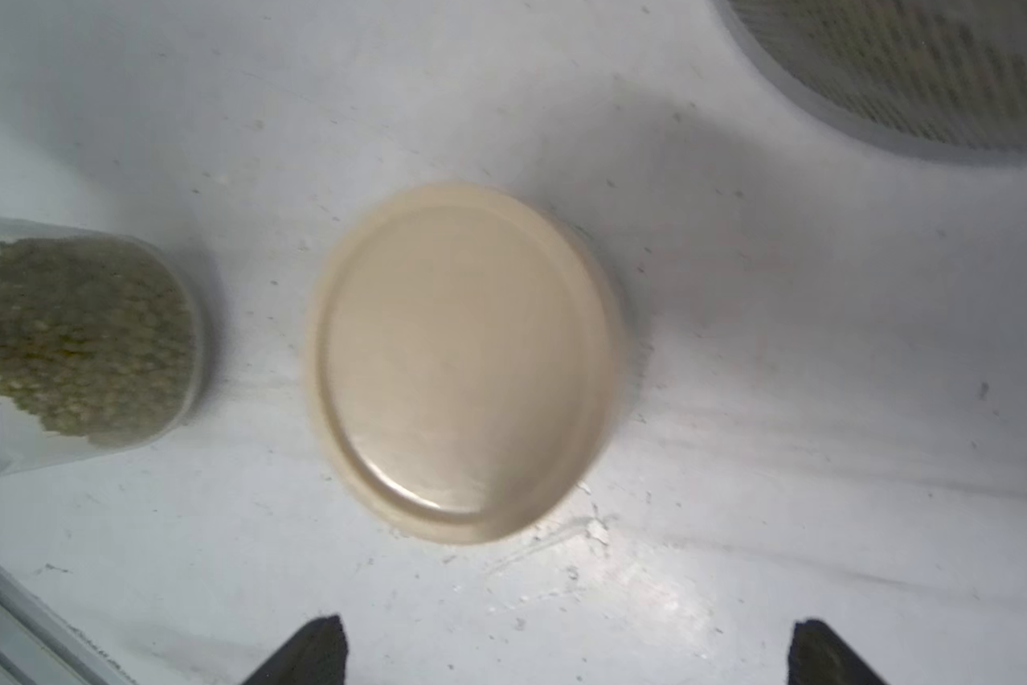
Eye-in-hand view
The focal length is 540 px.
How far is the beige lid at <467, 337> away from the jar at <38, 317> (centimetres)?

15.0

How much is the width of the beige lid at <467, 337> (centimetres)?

7.7

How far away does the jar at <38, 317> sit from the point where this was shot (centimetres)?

17.0

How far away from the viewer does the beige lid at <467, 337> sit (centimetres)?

12.4

